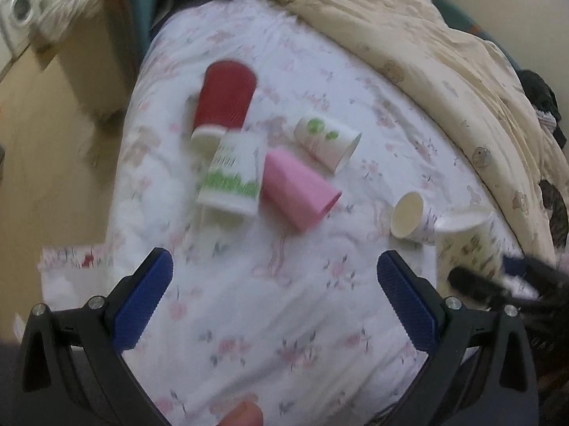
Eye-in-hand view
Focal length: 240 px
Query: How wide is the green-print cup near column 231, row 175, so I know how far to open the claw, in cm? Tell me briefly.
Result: The green-print cup near column 231, row 175: about 5.6cm.
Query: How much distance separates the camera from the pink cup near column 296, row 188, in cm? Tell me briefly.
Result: 26.3cm from the camera.
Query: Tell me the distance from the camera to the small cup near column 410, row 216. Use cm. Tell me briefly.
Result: Somewhere near 29.3cm.
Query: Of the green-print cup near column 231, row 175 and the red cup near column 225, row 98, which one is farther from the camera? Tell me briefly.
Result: The red cup, by depth.
